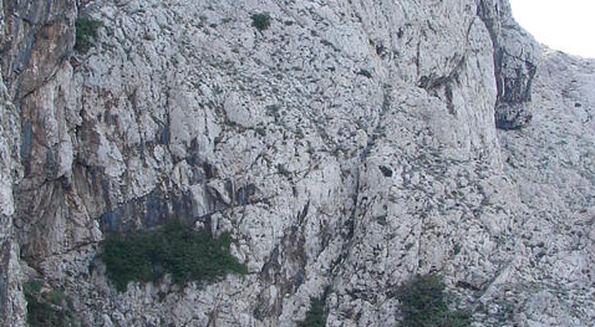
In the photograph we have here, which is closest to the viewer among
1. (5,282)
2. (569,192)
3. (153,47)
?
(5,282)

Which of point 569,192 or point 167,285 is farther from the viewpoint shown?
point 569,192

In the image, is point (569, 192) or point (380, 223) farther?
point (569, 192)

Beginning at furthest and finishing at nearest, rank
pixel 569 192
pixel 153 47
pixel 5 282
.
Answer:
1. pixel 569 192
2. pixel 153 47
3. pixel 5 282

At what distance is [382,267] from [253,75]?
290 inches

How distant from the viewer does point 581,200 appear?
45.5m

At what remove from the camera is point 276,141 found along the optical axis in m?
38.4

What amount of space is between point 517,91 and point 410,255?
583 inches

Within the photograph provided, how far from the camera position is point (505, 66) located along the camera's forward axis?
168ft

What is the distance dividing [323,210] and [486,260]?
18.2 feet

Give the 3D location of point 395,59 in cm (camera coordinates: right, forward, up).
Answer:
(343, 4358, 368)

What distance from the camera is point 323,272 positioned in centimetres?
3826

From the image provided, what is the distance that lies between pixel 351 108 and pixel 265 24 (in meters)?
3.97

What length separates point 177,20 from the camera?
3908cm

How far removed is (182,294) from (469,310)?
8690 mm

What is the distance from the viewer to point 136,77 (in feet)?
123

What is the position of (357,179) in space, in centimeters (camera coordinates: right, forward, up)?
(192, 3944, -51)

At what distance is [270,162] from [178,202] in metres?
3.09

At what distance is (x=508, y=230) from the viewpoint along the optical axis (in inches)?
1613

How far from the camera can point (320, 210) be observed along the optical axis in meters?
38.4

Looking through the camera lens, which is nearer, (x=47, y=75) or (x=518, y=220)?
(x=47, y=75)

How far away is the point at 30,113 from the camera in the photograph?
35124mm

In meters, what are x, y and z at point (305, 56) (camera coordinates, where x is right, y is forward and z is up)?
(0.26, 40.66, 3.52)
